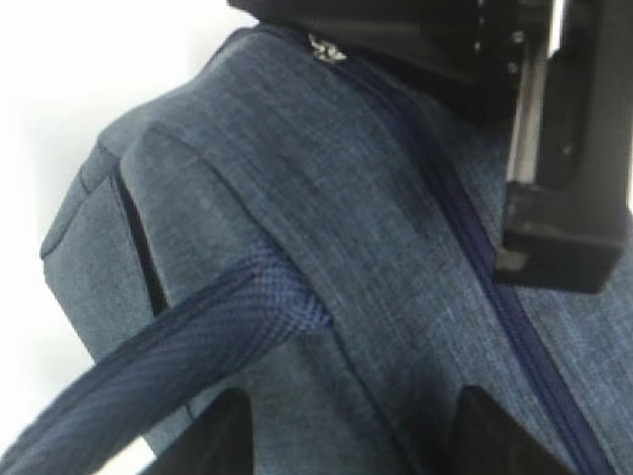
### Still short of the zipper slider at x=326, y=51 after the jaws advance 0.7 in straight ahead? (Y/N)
Y

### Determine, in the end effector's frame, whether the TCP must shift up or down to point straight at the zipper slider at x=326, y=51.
up

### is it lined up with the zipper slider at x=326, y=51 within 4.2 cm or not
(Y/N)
N

